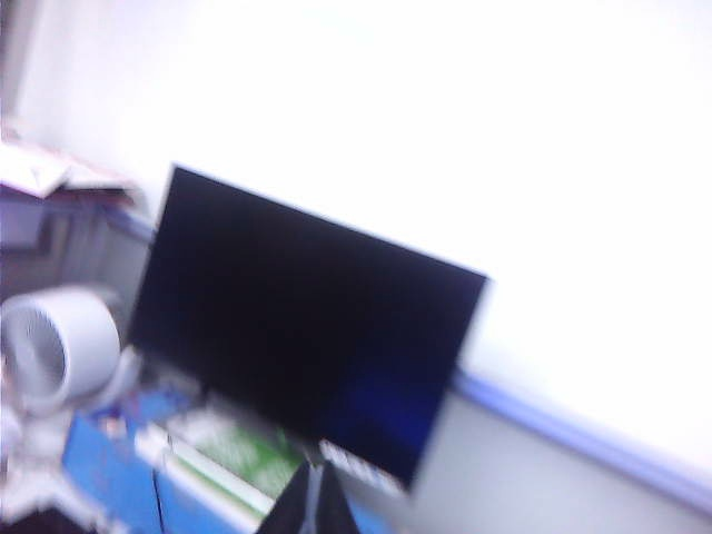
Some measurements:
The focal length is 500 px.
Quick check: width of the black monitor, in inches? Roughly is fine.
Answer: 12 inches
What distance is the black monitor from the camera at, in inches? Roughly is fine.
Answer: 27 inches
